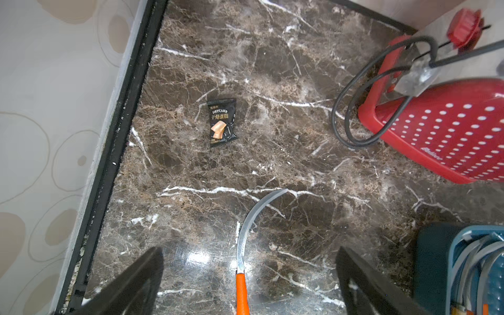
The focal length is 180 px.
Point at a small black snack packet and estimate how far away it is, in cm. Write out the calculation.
Position in the image: (223, 107)
Edges: (221, 99), (224, 143)
Span in the image = √((224 − 221)² + (143 − 99)²) = 44 px
True span ≈ 7.5 cm
Depth = focal length × true span ÷ span in the image = 180 × 7.5 ÷ 44 = 30.7 cm
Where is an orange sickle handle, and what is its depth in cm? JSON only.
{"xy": [242, 304], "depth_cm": 31.1}
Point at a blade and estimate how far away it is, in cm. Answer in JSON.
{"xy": [273, 195], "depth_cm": 33.6}
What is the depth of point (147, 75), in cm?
31.5
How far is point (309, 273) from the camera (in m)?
0.340
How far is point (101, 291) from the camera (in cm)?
6.3
